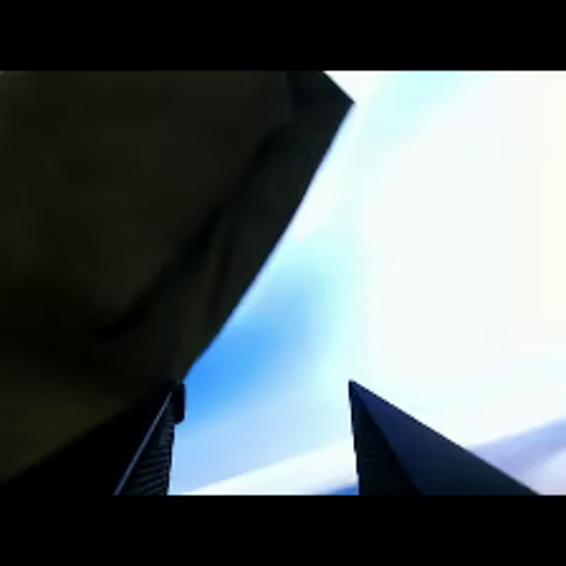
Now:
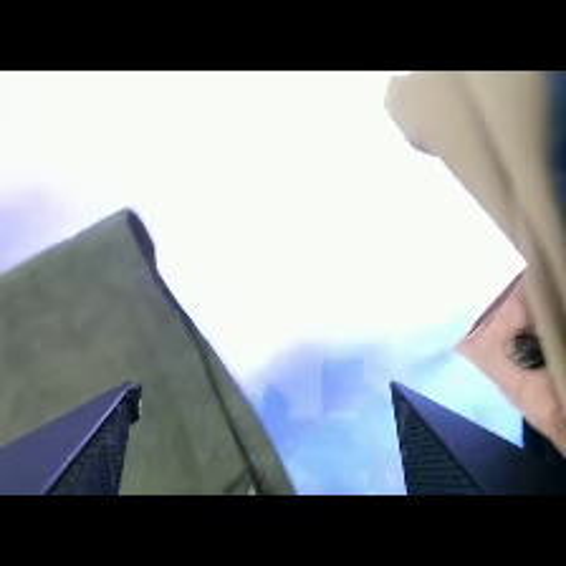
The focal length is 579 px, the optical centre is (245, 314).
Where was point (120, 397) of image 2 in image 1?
on the gripper
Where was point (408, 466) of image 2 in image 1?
on the gripper
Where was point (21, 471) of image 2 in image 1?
on the gripper
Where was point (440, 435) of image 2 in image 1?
on the gripper
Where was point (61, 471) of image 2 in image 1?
on the gripper
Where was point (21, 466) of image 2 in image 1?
on the gripper
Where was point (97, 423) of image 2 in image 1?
on the gripper
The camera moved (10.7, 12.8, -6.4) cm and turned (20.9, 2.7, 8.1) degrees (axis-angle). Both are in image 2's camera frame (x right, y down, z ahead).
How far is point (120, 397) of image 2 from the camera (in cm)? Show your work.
Match in image 1: it moves with the camera, so can't triangulate
Depth by eye ≈ 15.1 cm
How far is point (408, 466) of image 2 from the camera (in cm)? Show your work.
Match in image 1: it moves with the camera, so can't triangulate
Depth by eye ≈ 15.4 cm
